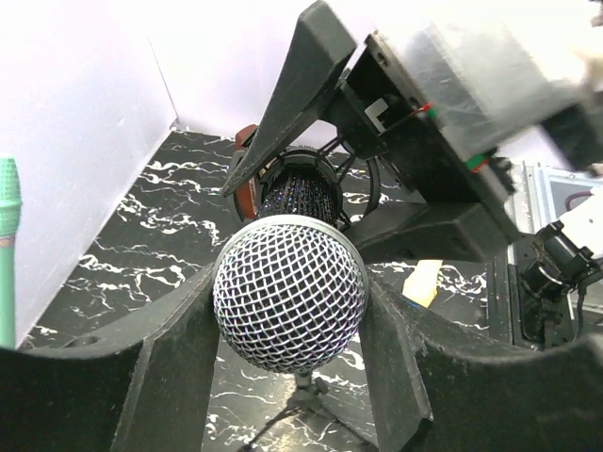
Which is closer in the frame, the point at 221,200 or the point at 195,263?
the point at 195,263

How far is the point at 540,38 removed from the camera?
68mm

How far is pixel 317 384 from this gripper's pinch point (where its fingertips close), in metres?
0.423

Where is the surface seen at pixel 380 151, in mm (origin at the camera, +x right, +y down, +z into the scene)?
(42, -38, 180)

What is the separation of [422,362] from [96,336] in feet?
0.221

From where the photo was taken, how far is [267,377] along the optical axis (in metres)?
0.531

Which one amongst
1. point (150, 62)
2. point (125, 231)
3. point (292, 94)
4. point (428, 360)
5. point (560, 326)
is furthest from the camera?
point (150, 62)

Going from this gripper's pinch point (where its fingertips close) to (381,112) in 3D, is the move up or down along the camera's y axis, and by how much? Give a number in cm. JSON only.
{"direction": "up", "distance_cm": 7.1}

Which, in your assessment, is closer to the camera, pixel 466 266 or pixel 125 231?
pixel 466 266

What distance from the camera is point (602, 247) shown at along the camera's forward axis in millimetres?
445

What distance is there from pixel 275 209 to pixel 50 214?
57.5 cm

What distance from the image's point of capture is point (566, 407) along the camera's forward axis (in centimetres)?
4.0

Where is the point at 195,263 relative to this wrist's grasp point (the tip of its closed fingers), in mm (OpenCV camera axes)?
(-174, 42, 506)

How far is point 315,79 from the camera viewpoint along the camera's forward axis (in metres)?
0.138

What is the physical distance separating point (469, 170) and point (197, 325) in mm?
104

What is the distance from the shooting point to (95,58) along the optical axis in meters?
0.642

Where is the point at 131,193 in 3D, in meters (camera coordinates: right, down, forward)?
(-0.340, -0.074, 0.767)

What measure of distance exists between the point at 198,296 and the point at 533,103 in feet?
0.310

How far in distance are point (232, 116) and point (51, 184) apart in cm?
40.7

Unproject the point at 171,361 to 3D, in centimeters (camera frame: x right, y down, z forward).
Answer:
(-2.8, 3.0, 8.3)

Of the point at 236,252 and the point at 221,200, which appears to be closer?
the point at 236,252

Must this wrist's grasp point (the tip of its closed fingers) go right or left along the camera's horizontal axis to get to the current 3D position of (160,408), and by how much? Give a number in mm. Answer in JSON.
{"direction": "left", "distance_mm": 26}

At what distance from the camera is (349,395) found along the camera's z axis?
1.672 ft

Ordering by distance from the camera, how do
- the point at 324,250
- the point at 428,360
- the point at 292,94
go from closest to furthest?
the point at 428,360 < the point at 324,250 < the point at 292,94

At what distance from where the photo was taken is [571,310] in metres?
0.561

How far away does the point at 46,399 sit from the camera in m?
0.046

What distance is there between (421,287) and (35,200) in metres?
0.613
